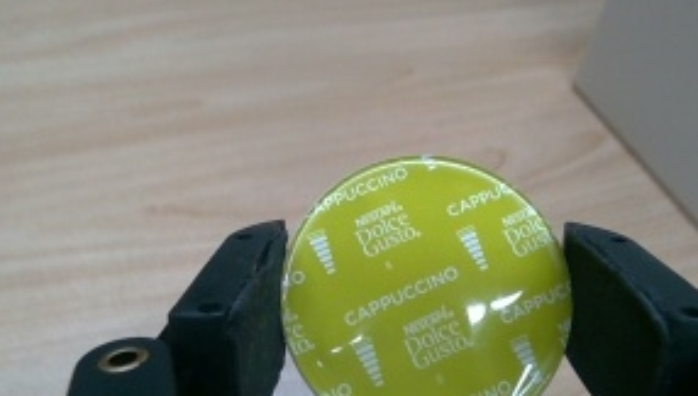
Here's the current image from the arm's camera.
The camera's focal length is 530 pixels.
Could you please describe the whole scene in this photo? A yellow-green coffee capsule with white Nescafé Dolce Gusto and Cappuccino lettering sits between two black gripper fingers at the bottom of the view. Behind it is a light wood-grain surface. A plain grey shape is partly visible at the upper right.
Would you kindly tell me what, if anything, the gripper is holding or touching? The gripper appears to be holding a yellow-green cappuccino capsule between its two black fingers.
Along the viewing direction, how far away is the spot at pixel (57, 165)? A rough figure will do. 203 mm
delta depth the spot at pixel (667, 77) vs the coffee capsule at (428, 316)? A rough figure will do. 114 mm
Between the coffee capsule at (428, 316) and the spot at pixel (650, 206), what's the distance? A rough figure will do. 161 mm
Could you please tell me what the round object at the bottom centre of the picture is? A Dolce Gusto coffee capsule
